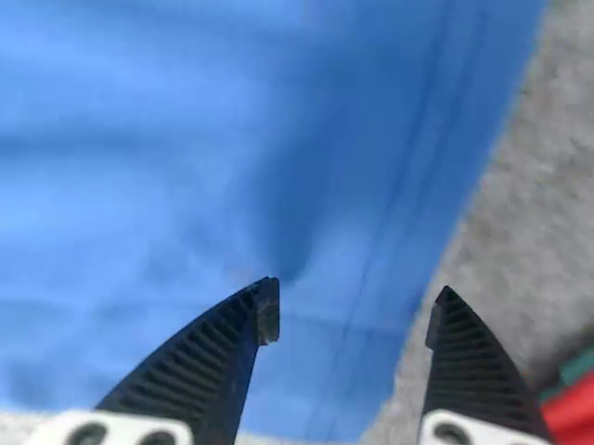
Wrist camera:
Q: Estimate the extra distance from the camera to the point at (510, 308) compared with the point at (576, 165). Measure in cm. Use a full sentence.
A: Taking the point at (576, 165) as the reference, the point at (510, 308) is farther away by 2.6 centimeters.
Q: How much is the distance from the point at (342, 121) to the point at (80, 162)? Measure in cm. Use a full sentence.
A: distance from the point at (342, 121) to the point at (80, 162) is roughly 7.3 centimeters
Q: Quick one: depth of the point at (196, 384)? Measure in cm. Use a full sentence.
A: The point at (196, 384) lies at roughly 8.7 centimeters from the camera.
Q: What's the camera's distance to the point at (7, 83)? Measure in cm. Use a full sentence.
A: The estimated depth of the point at (7, 83) from the camera is 10.6 centimeters.
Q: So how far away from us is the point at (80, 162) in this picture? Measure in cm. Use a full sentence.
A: The range from the camera to the point at (80, 162) is 11.7 centimeters.
